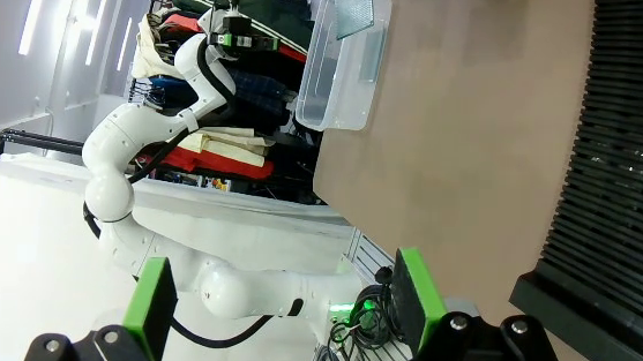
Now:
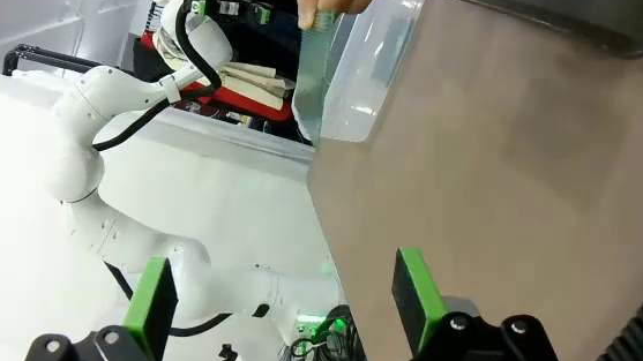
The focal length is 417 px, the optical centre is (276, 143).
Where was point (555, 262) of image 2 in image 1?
[529, 113]
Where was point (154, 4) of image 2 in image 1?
[134, 80]
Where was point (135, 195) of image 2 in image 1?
hidden
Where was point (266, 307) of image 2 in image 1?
[300, 302]
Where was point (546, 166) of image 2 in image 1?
[503, 67]
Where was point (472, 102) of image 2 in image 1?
[443, 59]
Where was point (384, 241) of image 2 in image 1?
[402, 185]
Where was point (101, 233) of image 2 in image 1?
[142, 248]
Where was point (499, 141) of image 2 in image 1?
[469, 72]
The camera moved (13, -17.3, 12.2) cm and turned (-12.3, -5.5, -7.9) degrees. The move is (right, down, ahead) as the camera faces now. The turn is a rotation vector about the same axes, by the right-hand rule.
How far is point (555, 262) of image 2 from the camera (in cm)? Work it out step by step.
Same point in image 1: (529, 113)
Lens distortion: too large to triangulate
Depth by eye: about 26.8 cm
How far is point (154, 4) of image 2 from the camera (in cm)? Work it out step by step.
Same point in image 1: (134, 80)
Lens distortion: too large to triangulate
Depth by eye: about 185.6 cm
